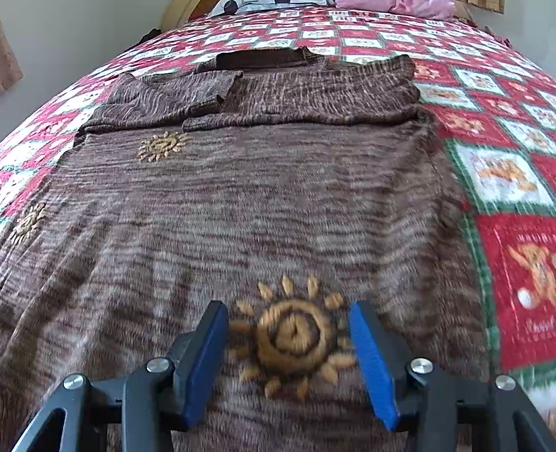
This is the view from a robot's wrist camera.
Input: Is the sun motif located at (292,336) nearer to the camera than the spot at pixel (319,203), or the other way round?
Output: the sun motif located at (292,336)
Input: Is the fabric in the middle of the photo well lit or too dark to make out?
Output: Well lit
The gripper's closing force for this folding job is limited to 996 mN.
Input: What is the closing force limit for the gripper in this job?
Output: 996 mN
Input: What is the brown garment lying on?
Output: It is lying on a bed with a red, white and green patterned cover.
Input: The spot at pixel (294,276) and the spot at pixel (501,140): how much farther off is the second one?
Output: 0.083 m
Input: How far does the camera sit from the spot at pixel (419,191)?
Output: 0.158 m
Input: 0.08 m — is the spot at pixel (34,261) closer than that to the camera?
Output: no
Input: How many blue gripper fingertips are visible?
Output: Two
